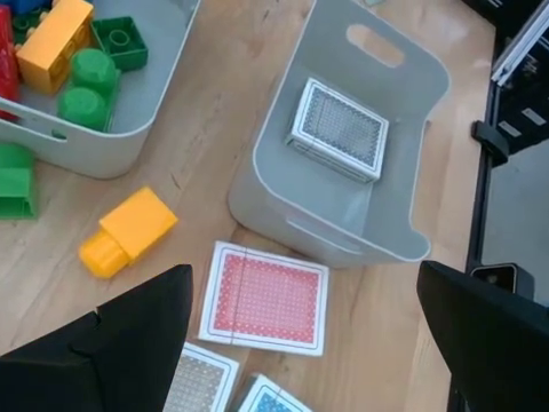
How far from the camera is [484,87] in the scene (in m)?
0.49

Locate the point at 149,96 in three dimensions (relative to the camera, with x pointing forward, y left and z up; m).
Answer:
(0.287, 0.098, 0.085)

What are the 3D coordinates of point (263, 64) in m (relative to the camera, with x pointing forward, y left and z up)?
(0.346, 0.010, 0.132)

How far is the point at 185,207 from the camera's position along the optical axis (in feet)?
0.90

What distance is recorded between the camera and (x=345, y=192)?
334 millimetres

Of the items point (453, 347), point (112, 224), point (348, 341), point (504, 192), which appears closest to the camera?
point (453, 347)

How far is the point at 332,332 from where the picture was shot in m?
0.29

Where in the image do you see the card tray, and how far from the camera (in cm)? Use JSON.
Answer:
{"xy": [404, 242], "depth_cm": 27.2}

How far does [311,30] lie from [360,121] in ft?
0.30

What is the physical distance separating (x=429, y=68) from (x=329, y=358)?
0.837 feet

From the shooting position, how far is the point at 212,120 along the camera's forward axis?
0.30 metres

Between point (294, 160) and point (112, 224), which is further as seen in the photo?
point (294, 160)

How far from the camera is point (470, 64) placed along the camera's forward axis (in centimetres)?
49.1

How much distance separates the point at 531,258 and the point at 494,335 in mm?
2035

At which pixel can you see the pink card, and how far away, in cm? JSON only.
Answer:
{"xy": [267, 296], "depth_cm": 25.8}

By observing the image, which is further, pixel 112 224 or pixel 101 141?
pixel 112 224

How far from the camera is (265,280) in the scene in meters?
0.26

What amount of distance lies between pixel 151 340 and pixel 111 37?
0.26 metres

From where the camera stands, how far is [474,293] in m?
0.08
